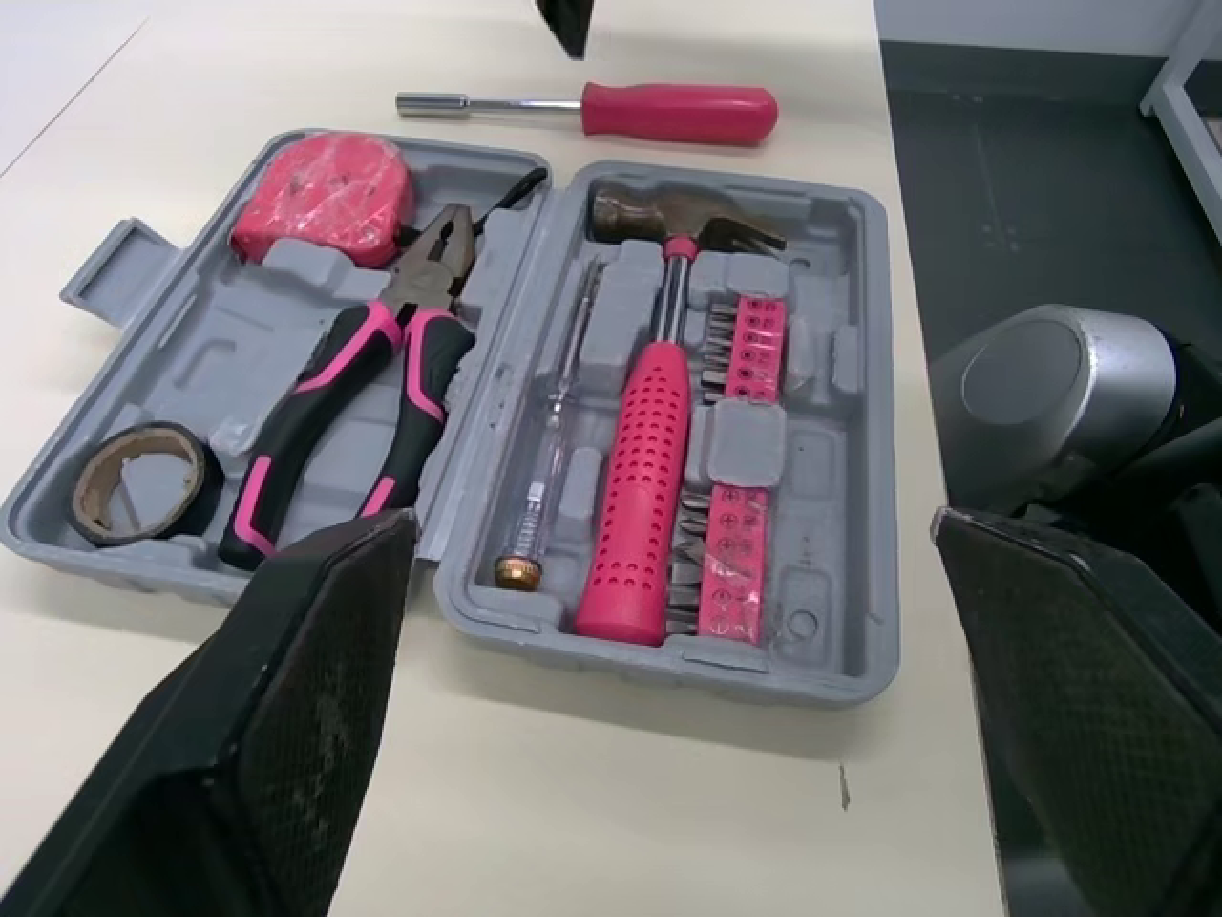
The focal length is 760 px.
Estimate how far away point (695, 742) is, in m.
0.194
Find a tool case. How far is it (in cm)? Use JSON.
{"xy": [222, 329], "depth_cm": 26.2}
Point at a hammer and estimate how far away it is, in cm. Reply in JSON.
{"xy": [621, 606], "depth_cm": 19.1}
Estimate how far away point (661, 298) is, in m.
0.260
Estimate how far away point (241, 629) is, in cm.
6.6
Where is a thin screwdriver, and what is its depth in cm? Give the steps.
Location: (732, 115)
Opposite edges: (397, 103), (777, 117)
Apparent size = sqrt((777 - 397)^2 + (117 - 103)^2) = 380 px
Physical size: about 17.5 cm
Depth = focal length * physical size / apparent size = 760 * 17.5 / 380 = 35.0 cm
